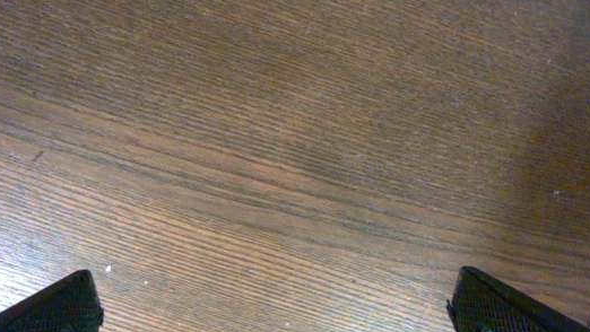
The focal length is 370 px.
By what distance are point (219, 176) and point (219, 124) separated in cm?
2.3

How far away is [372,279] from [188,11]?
148mm

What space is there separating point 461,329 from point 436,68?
0.118 meters

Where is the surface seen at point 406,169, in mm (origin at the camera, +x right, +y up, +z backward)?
(51, -2, -172)

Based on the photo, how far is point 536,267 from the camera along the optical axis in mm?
178

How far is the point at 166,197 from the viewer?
16.3 centimetres

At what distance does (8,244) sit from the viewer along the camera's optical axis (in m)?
0.158

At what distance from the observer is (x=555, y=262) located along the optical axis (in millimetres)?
179

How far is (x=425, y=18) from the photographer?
17.0cm

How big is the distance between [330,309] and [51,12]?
0.184 m

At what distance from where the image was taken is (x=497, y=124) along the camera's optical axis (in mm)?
175

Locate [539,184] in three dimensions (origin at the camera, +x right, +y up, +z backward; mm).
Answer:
(116, -9, -177)

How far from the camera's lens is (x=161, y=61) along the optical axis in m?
0.161

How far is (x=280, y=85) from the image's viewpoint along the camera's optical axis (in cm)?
16.6

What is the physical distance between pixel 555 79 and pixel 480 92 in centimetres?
3.7

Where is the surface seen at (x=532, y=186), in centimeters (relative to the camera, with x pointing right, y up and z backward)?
(11.2, -1.0, -17.7)

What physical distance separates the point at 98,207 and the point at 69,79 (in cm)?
5.9

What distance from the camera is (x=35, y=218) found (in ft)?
0.520
